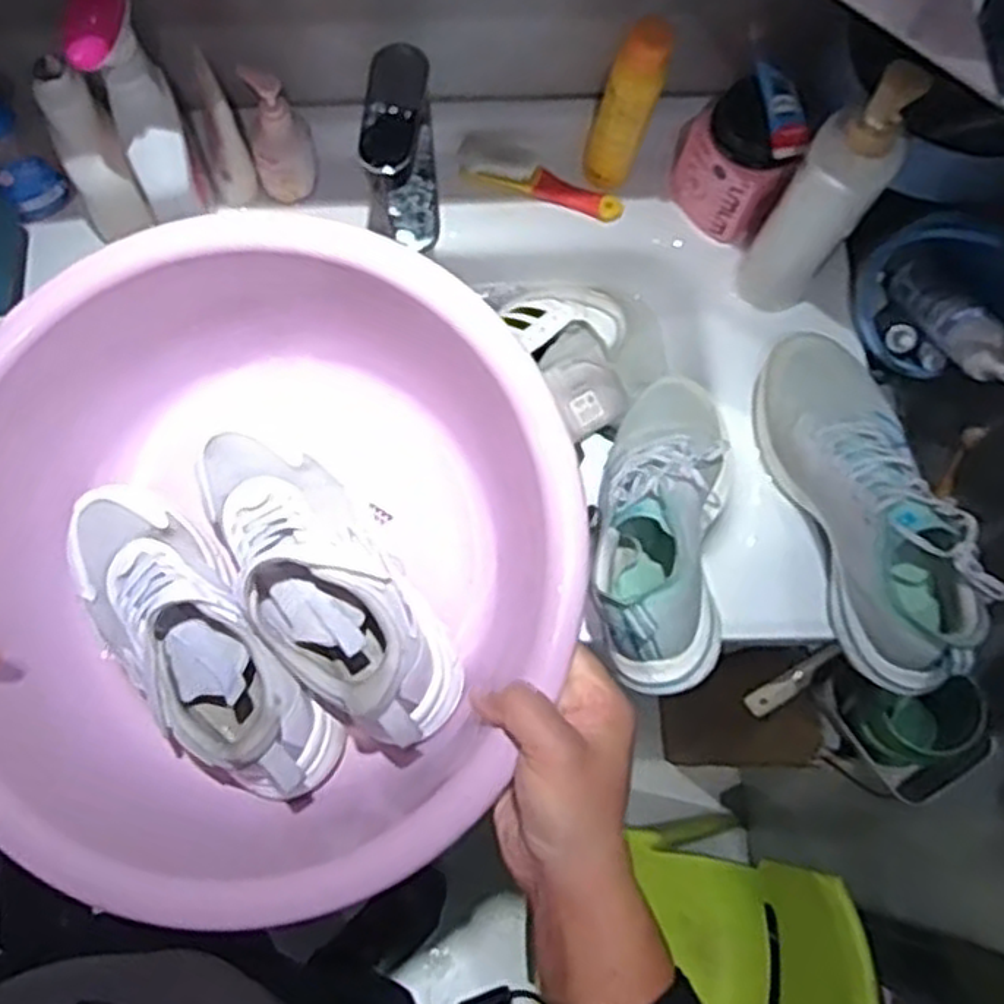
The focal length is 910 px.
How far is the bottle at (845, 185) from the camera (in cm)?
71.3
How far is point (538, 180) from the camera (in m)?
0.833
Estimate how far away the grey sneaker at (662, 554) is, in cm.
72.0
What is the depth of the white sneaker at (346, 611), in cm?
57.0
